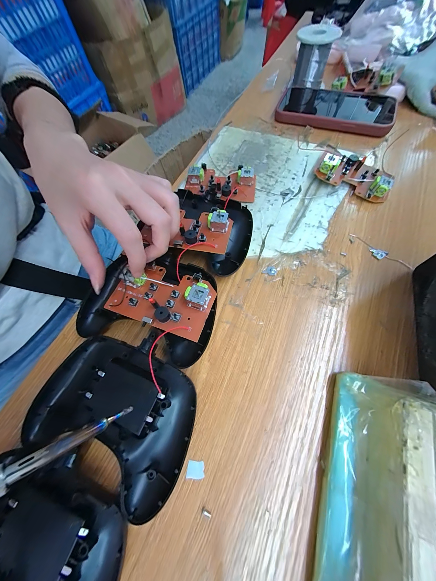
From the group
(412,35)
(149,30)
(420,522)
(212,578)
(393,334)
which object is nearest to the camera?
(420,522)

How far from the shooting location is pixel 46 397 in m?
0.161

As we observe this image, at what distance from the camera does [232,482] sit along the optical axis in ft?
0.460

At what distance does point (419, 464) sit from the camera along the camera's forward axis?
10.7 centimetres

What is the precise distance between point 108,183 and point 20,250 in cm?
18.4

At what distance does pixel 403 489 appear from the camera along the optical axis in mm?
104

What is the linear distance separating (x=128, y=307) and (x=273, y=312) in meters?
0.133

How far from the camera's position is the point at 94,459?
0.490 ft

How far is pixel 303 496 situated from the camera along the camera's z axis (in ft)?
0.445

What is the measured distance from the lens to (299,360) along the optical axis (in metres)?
0.169

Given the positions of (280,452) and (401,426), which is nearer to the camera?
(401,426)

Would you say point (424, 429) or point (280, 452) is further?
point (280, 452)

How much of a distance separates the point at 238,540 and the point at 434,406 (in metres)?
0.149

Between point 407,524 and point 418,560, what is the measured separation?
1.3 cm

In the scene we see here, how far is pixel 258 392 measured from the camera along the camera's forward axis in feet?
0.532

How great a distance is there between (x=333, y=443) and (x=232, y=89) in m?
2.394

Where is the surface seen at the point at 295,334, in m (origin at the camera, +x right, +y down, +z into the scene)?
(0.071, 0.040, 0.179)

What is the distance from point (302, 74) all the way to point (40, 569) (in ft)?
1.986

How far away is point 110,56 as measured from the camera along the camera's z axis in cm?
113.0

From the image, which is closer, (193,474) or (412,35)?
(193,474)

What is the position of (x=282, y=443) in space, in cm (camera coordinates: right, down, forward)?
(4.8, 11.4, 14.7)

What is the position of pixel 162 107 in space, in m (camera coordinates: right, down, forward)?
(-0.383, -1.257, 1.352)

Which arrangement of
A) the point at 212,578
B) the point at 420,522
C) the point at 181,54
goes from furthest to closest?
the point at 181,54 → the point at 212,578 → the point at 420,522
